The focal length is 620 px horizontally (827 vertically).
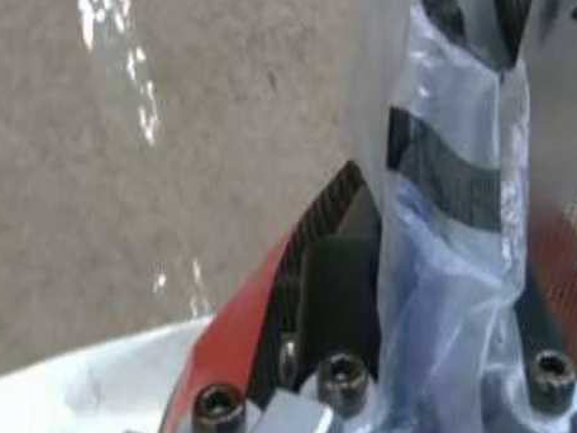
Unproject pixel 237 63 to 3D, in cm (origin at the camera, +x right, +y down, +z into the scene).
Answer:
(-4.1, -9.7, 53.4)

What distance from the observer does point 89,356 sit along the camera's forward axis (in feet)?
1.258

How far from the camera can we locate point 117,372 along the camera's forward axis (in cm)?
38.3

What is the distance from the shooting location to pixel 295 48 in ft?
1.832

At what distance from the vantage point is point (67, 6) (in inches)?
19.80

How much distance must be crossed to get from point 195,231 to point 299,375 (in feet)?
1.224

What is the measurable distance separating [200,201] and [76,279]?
0.098m

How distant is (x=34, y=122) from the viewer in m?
0.461

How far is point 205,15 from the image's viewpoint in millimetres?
541

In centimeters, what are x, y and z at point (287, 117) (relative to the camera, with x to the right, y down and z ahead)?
(0.2, -6.3, 53.1)

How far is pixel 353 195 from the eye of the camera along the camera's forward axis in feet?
0.418

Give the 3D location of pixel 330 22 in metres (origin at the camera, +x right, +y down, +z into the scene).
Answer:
(0.042, -0.137, 0.582)

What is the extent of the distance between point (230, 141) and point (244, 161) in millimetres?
17

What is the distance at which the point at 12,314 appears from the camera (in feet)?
1.348

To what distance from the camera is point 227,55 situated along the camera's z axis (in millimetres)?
533

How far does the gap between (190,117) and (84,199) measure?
97 mm

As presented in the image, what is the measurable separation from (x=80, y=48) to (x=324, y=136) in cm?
20.0
